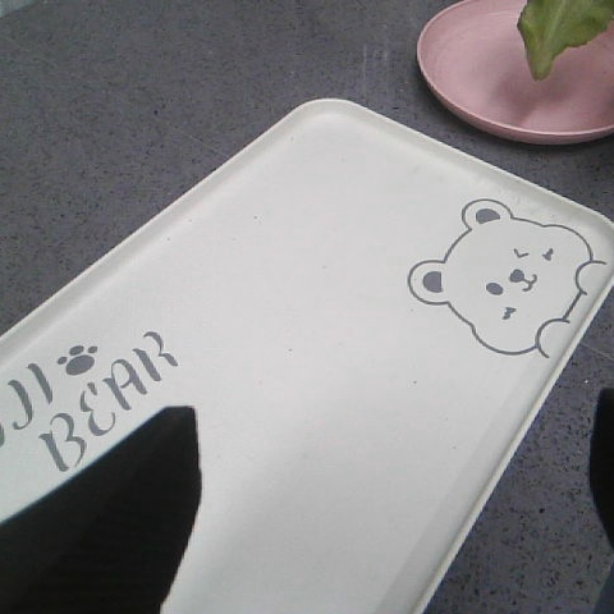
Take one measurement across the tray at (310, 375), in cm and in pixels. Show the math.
Physical span ≈ 26.6 cm
Opposite edges: (105, 256), (496, 483)
Span in pixels = √((496 - 105)² + (483 - 256)²) = 452 px
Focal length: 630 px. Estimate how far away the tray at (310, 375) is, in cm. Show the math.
Distance = focal length · physical span / span in pixels = 630 · 26.6 / 452 = 37.1 cm
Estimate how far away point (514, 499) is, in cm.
32.0
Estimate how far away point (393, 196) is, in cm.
44.5
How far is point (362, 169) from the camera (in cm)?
45.9
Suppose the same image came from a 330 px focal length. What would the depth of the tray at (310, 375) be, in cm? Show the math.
Distance = focal length · physical span / span in pixels = 330 · 26.6 / 452 = 19.4 cm
